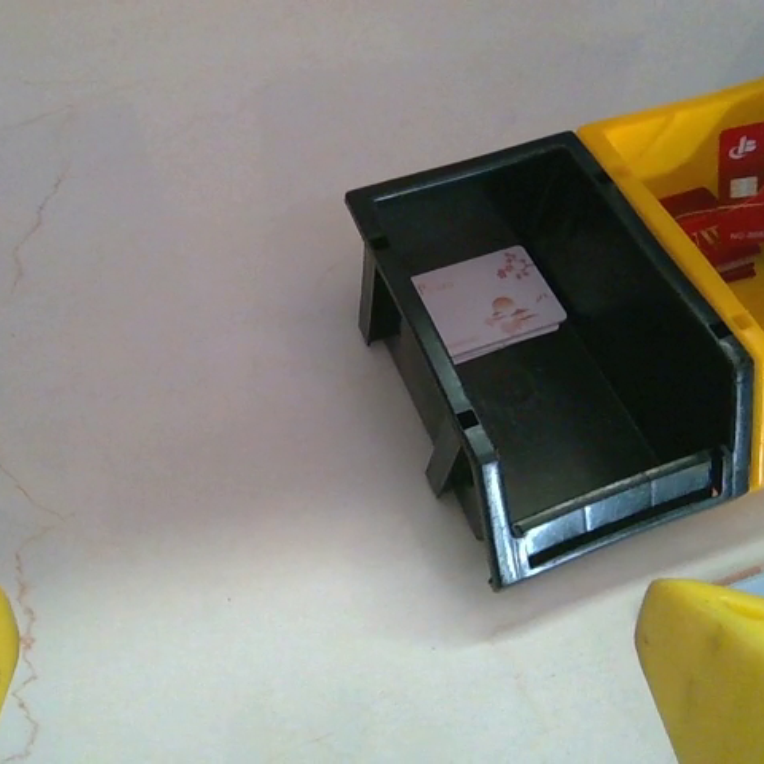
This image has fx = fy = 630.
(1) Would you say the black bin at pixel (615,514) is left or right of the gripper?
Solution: Right.
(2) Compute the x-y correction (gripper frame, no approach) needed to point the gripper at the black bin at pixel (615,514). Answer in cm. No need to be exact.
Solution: Right 12 cm, then down 9 cm.
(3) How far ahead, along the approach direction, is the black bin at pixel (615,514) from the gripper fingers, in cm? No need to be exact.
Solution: 14 cm.
